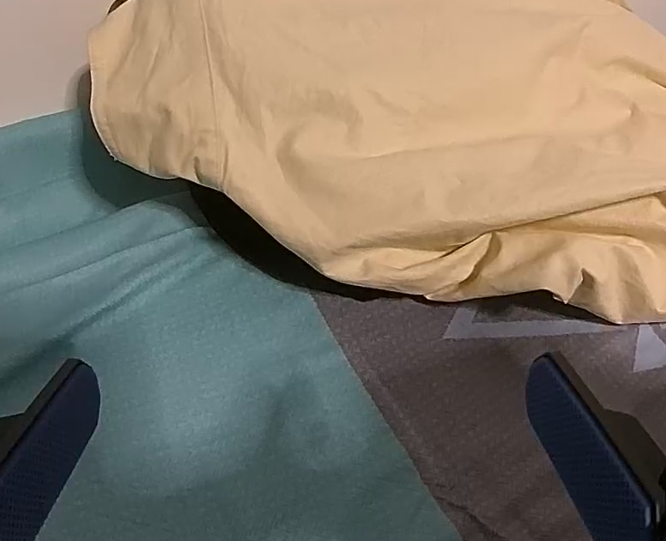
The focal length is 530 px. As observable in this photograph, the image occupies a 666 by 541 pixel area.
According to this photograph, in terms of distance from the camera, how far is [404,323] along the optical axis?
26.9 cm

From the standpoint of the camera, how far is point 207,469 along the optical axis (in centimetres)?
20.6

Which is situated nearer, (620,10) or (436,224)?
(436,224)

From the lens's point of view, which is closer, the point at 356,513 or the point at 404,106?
the point at 356,513

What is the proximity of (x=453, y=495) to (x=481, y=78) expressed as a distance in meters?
0.218

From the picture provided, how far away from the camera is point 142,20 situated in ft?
0.831

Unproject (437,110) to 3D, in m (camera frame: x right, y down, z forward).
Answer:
(0.056, -0.083, 0.265)

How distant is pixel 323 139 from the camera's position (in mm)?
250

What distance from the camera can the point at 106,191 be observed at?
0.336 meters

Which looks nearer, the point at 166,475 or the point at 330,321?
the point at 166,475

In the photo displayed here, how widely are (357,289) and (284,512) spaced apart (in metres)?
0.127

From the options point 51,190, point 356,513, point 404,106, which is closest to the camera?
point 356,513

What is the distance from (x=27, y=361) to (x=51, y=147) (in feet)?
0.559

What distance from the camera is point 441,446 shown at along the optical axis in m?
0.220

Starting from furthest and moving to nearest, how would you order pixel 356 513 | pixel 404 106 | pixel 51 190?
1. pixel 51 190
2. pixel 404 106
3. pixel 356 513

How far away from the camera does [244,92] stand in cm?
25.0

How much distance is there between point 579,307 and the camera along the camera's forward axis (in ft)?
0.876

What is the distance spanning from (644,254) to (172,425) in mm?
260

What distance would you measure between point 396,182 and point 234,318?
0.106 m

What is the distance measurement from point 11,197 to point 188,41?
200 mm

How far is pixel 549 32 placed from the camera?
302 millimetres

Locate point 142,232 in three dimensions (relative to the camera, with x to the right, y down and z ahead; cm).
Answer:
(-11.3, -2.1, 30.0)

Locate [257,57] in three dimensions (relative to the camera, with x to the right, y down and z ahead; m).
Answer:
(-0.038, -0.108, 0.252)
